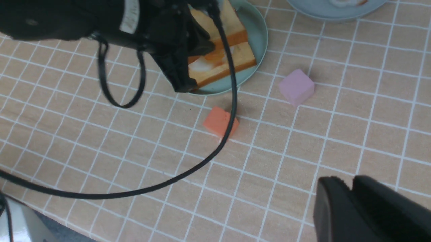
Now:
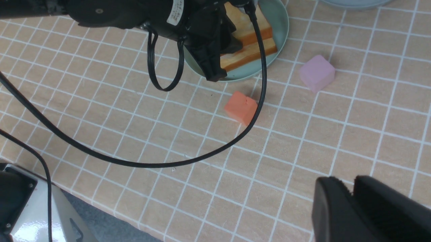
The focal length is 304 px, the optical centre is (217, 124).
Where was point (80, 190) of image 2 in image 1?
[54, 210]
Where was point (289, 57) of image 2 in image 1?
[268, 70]
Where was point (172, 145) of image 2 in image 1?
[150, 162]
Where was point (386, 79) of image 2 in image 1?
[365, 93]
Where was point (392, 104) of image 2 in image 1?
[372, 118]
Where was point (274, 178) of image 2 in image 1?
[255, 196]
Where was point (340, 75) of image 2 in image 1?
[320, 89]
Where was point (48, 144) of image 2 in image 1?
[19, 161]
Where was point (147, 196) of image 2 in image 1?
[124, 216]
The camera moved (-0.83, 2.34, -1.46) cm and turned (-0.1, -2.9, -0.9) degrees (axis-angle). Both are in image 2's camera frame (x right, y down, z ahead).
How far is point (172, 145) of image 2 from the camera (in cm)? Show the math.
In image 1: (150, 162)
Lens distortion: small
Corrected for the turn = (150, 162) rotated by (0.1, 2.9, 0.9) degrees = (165, 160)
Parallax in y = 160 - 145 = 15 px
Pixels from centre = 160 - 124 = 36 px
Depth = (focal length × move down - pixels from centre × move ahead) / parallax = (304 × 2.34 - 36 × (-1.46)) / 15 = (711.36 - (-52.56)) / 15 = 763.92 / 15 = 50.9 cm
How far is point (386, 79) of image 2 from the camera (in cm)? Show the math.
In image 1: (365, 93)
Lens distortion: small
Corrected for the turn = (365, 93) rotated by (0.1, 2.9, 0.9) degrees = (385, 94)
Parallax in y = 94 - 79 = 15 px
Pixels from centre = 94 - 124 = -30 px
Depth = (focal length × move down - pixels from centre × move ahead) / parallax = (304 × 2.34 - (-30) × (-1.46)) / 15 = (711.36 - 43.8) / 15 = 667.56 / 15 = 44.5 cm
